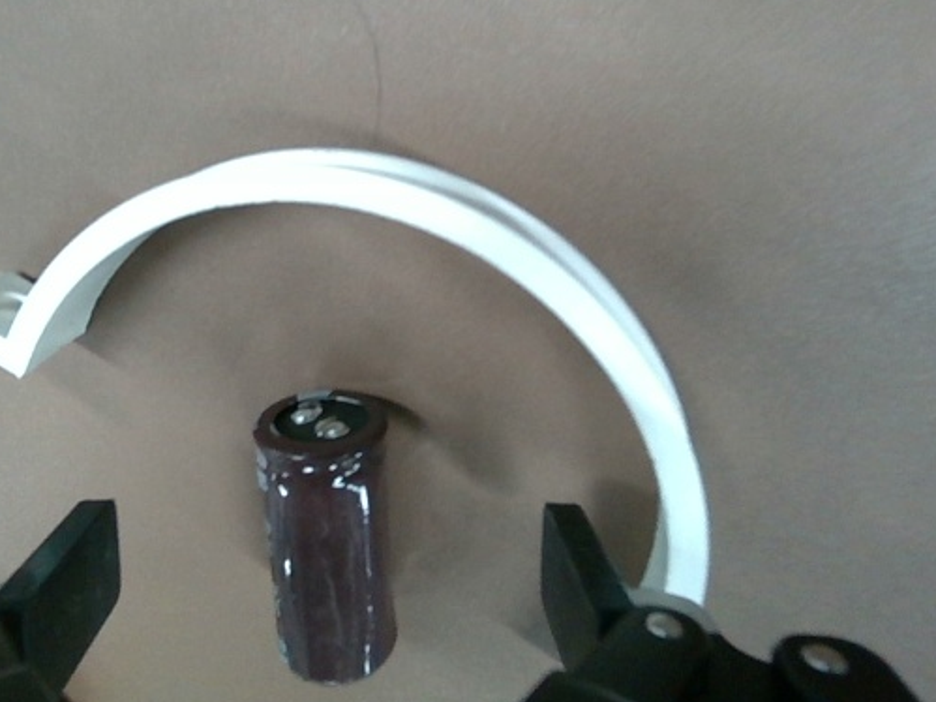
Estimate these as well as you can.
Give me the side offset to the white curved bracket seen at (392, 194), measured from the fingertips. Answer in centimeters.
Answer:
right by 1.4 cm
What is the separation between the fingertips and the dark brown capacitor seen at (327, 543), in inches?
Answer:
0.3 in
